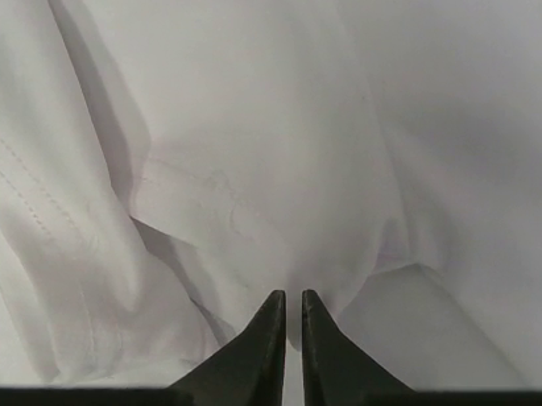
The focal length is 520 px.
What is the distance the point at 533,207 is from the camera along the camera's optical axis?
0.136 m

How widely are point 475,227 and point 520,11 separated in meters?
0.058

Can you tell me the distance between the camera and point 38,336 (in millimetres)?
157

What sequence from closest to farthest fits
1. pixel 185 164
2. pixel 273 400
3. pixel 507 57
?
pixel 273 400, pixel 507 57, pixel 185 164

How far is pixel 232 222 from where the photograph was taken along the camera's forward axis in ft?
0.500

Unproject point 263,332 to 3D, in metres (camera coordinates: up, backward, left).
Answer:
(-0.027, -0.108, 0.002)

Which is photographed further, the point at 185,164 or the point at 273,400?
the point at 185,164

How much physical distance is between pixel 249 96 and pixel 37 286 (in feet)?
0.273

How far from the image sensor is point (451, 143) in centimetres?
14.1

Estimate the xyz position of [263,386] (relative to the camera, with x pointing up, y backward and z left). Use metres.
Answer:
(-0.029, -0.080, 0.001)

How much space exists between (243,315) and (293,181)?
4.5 cm

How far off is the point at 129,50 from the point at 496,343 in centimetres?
14.0

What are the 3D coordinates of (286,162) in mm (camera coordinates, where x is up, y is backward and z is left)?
(11, -150, -5)

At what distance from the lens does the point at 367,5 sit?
0.144m

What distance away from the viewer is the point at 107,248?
0.153m

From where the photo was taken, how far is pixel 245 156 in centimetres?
15.3

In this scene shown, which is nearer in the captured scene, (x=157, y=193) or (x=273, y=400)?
(x=273, y=400)

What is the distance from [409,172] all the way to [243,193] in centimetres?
4.8

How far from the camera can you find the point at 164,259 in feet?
0.528

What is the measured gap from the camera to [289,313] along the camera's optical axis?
124mm

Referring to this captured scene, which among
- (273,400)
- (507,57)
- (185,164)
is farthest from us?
(185,164)

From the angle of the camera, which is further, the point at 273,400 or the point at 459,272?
the point at 459,272

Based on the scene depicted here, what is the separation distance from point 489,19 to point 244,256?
0.093 meters
